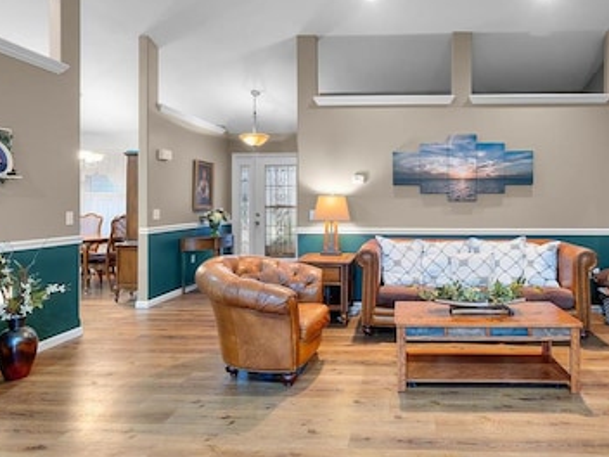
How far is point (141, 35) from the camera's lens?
5672mm

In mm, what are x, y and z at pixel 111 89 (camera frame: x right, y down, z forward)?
(-2799, -2141, 7261)

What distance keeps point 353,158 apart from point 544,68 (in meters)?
2.99

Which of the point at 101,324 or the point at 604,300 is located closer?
the point at 604,300

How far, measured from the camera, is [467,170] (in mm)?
4979

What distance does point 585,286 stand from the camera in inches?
149

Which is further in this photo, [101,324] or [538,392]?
[101,324]

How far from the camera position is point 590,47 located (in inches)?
195

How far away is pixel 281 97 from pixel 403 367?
507cm

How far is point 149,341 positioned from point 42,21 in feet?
13.2

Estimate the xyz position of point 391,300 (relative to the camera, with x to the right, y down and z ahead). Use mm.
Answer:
(883, 689, 4196)

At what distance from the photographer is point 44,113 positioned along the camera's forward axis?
4.37m

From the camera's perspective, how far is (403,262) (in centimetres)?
462

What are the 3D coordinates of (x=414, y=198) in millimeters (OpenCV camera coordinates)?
(1383, -376, 5198)

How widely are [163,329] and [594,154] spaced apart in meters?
5.22

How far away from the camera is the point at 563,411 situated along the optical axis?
256 cm

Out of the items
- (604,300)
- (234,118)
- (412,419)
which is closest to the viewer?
(412,419)

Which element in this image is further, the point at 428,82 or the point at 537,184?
the point at 428,82

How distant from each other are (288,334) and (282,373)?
294mm

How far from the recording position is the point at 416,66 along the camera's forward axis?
19.0 ft

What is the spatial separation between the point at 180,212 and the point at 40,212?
2.42m

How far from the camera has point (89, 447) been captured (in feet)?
8.88

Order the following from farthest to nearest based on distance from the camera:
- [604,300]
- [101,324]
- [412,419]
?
[101,324]
[604,300]
[412,419]
